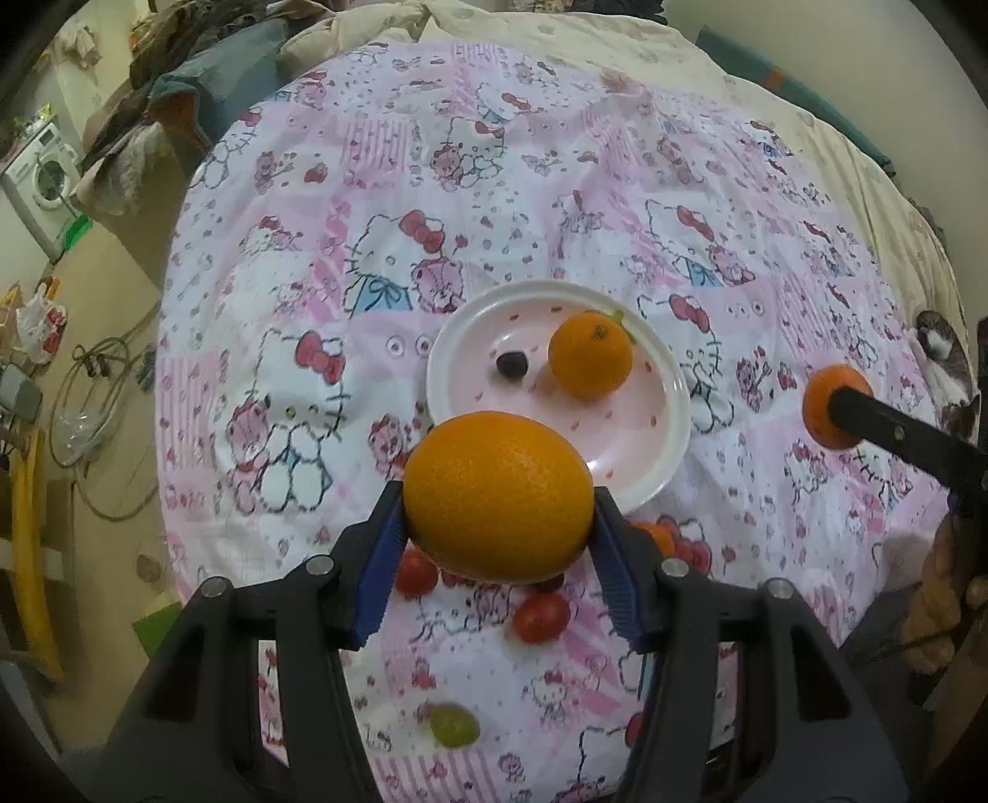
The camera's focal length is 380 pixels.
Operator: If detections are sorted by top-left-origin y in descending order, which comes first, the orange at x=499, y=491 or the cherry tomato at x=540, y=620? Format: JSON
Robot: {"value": "the cherry tomato"}
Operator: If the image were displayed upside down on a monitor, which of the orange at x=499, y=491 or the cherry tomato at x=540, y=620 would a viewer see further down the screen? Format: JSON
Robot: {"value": "the orange"}
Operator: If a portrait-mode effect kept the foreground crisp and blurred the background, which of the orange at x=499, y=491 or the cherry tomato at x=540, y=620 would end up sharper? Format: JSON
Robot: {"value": "the orange"}
